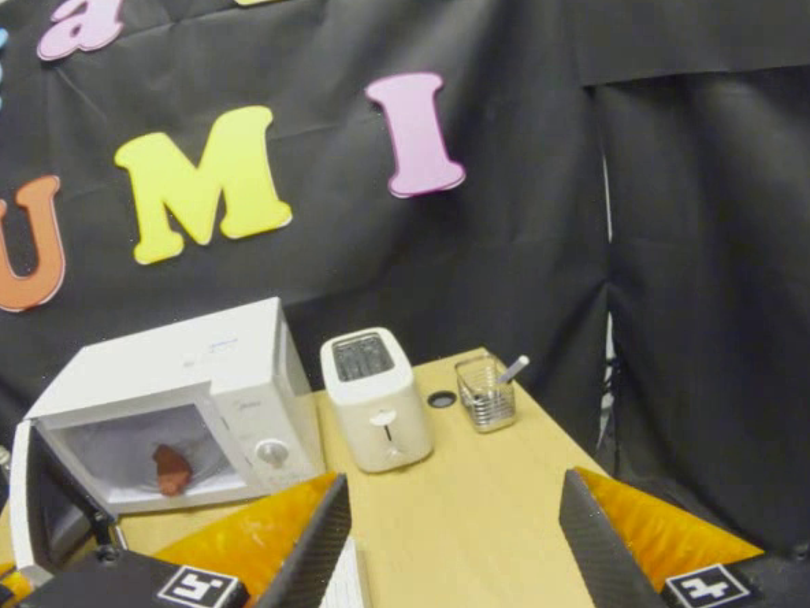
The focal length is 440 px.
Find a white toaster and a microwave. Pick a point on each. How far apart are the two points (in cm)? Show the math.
White toaster: pixel (378, 396), depth ~ 58.0 cm
Microwave: pixel (204, 381), depth ~ 46.6 cm
Offset across the image ~ 20.3 cm
Depth offset = 58.0 - 46.6 = 11.4 cm
Distance = sqrt(offset across the image**2 + depth offset**2) = sqrt(20.3**2 + 11.4**2) = 23.3 cm
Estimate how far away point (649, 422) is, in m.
1.135
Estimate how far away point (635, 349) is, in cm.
109.8
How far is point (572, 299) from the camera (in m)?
1.111
